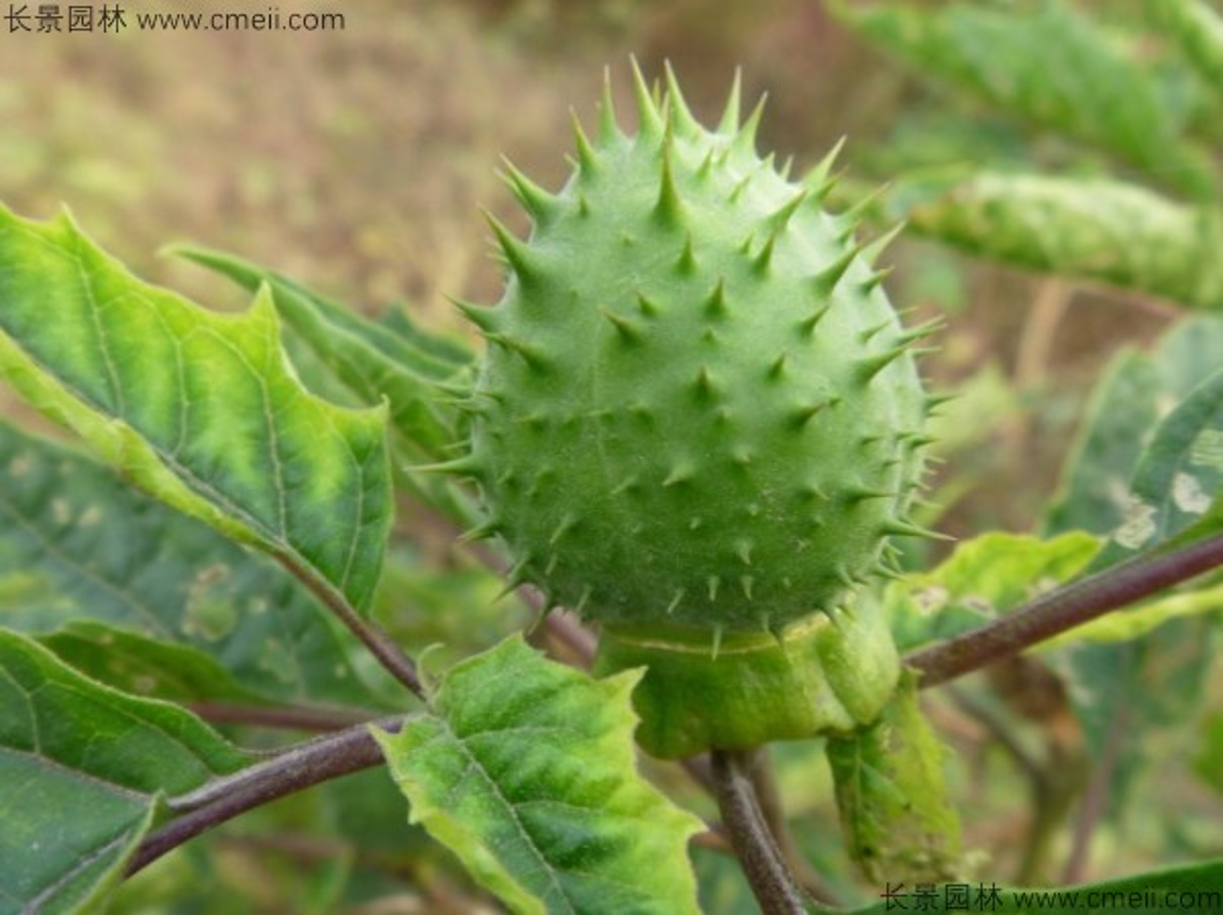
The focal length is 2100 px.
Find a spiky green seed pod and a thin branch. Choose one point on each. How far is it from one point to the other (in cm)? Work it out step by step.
Spiky green seed pod: at (694, 392), depth ≈ 14.6 cm
Thin branch: at (263, 785), depth ≈ 15.3 cm
Offset in the image plane ≈ 4.2 cm
Depth offset = 15.3 - 14.6 = 0.7 cm
Straight-line distance = sqrt(offset in the image plane^2 + depth offset^2) = sqrt(4.2^2 + 0.7^2) = 4.3 cm
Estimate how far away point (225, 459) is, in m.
0.16
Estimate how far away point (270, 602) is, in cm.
19.7
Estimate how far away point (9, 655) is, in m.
0.15
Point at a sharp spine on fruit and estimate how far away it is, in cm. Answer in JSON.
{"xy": [647, 109], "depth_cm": 15.5}
